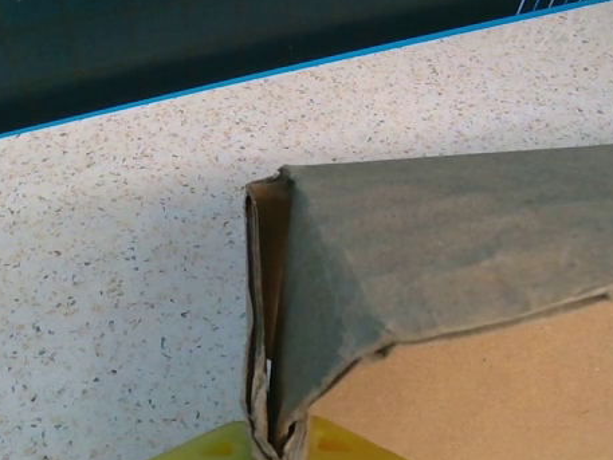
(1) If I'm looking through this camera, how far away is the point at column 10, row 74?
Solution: Approximately 31.9 centimetres
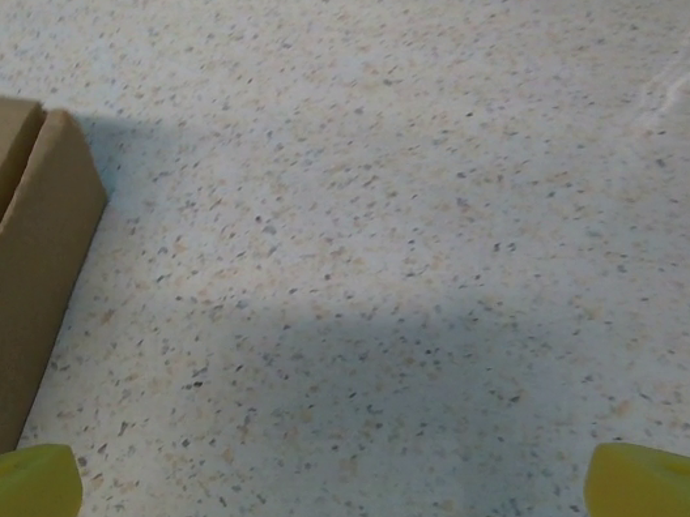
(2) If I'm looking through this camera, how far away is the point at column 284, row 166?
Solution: Approximately 22.9 centimetres
